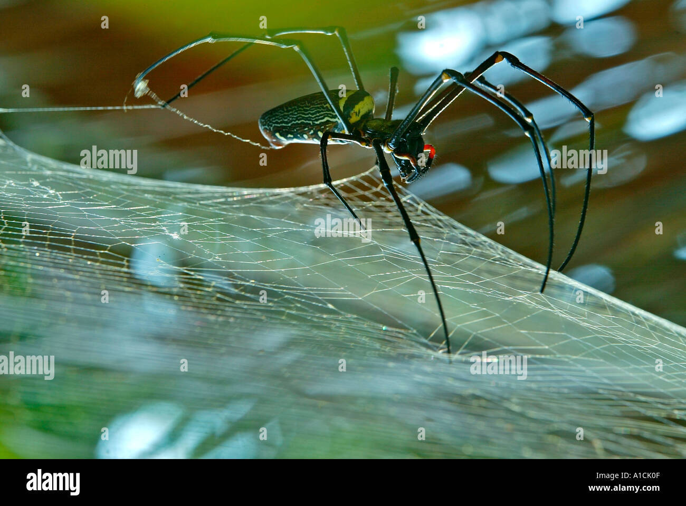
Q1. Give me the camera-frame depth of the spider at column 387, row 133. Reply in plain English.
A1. The spider at column 387, row 133 lies at roughly 11.4 cm from the camera.

